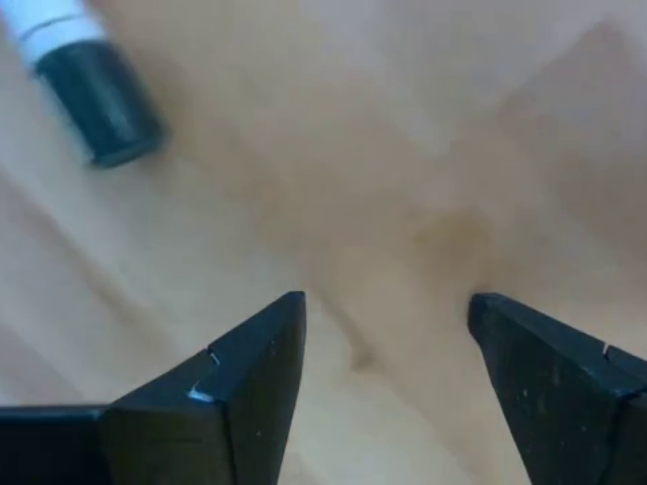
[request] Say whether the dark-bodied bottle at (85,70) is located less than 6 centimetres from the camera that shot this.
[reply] no
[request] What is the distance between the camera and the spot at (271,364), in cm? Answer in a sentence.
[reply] Along the camera's viewing axis, the spot at (271,364) is 7.6 centimetres out.
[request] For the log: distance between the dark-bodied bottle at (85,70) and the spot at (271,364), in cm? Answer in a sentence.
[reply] The spot at (271,364) lies at a distance from the dark-bodied bottle at (85,70) of about 7.8 centimetres.
